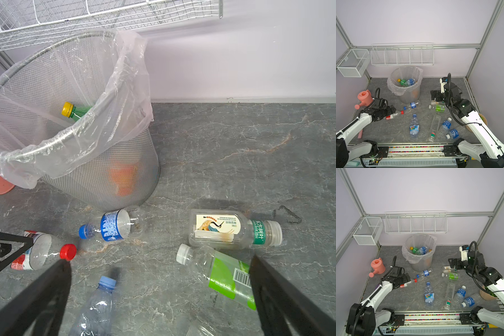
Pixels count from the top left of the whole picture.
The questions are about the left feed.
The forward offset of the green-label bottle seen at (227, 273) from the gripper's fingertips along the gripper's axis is 13.1 centimetres.
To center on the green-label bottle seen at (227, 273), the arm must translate right.
